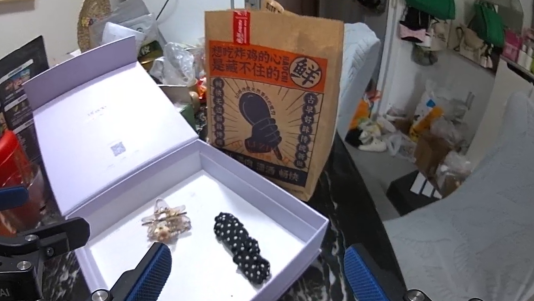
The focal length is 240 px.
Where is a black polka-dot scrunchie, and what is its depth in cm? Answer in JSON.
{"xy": [231, 232], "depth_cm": 26.1}
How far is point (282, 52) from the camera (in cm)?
22.1
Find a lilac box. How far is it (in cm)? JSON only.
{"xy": [117, 146], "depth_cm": 29.3}
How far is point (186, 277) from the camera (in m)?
0.240
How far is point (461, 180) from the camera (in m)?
1.046
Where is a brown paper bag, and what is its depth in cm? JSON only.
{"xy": [273, 70], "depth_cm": 23.8}
